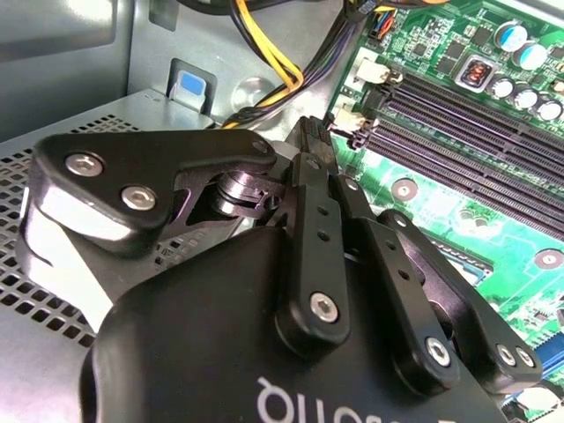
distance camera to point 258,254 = 83mm
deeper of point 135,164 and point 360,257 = point 360,257
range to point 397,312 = 77mm
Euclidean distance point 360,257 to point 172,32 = 144mm
